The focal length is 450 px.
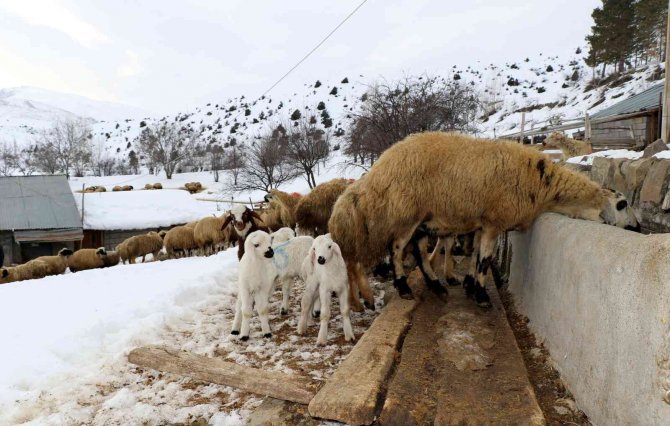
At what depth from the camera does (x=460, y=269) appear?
786 centimetres

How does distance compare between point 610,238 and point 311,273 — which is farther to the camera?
point 311,273

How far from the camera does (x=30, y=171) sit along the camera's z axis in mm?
65188

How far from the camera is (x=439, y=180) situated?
5.48 metres

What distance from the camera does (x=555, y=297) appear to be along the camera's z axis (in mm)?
3969

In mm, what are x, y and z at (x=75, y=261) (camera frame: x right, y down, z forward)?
(-10528, 1968, 18156)

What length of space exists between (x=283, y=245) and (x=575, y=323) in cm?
386

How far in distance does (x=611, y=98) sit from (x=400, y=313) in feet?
129

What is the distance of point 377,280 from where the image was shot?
7.97m

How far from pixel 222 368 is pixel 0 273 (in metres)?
15.0

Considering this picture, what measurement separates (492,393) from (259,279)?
303 cm

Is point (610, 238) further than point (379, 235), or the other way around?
point (379, 235)

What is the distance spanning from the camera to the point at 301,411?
134 inches

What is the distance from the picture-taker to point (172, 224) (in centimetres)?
3069

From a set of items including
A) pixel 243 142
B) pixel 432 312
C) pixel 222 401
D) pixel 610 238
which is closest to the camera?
pixel 610 238

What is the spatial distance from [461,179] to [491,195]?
398 mm

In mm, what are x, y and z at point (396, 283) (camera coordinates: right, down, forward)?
(818, 937, 5949)

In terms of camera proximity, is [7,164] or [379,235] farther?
[7,164]

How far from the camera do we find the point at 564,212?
214 inches

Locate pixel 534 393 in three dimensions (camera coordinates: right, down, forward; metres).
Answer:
(1.47, 1.33, 3.29)

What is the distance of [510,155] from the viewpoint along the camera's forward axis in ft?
18.2

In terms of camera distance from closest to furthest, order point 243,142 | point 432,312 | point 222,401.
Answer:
point 222,401 < point 432,312 < point 243,142

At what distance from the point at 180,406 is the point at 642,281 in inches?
135
